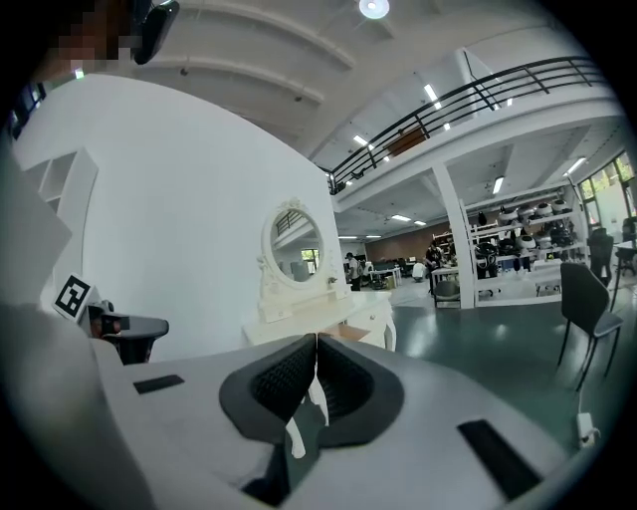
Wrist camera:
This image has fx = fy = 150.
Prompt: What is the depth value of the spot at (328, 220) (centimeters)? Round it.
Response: 139 centimeters

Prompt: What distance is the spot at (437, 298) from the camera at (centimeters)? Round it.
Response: 225 centimeters

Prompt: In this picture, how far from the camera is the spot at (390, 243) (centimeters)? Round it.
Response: 612 centimeters

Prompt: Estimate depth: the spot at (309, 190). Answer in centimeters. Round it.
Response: 133 centimeters

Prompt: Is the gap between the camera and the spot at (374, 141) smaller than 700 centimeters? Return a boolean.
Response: True

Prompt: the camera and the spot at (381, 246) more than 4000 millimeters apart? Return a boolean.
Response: True

